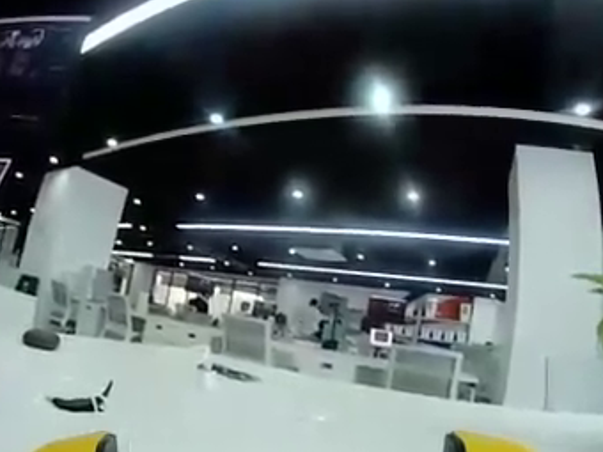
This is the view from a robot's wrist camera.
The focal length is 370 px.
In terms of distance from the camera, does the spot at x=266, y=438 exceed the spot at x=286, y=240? no
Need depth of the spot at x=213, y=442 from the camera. around 0.34 m
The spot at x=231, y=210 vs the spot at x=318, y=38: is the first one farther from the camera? yes
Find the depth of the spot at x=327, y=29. around 2.48 m
